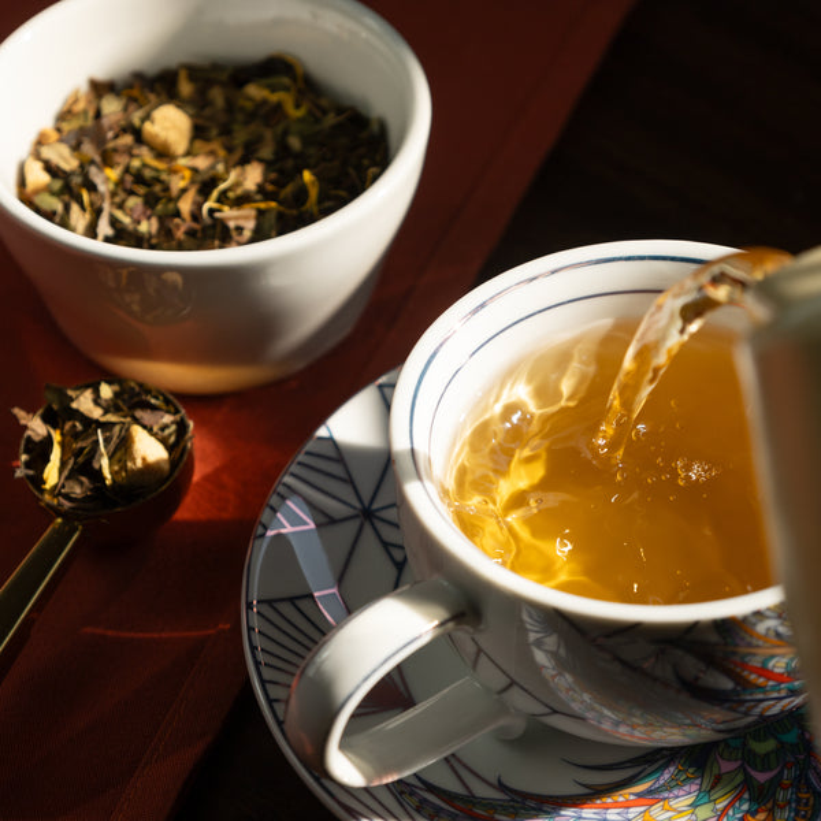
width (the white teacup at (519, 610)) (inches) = 3.8
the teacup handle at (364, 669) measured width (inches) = 1.3
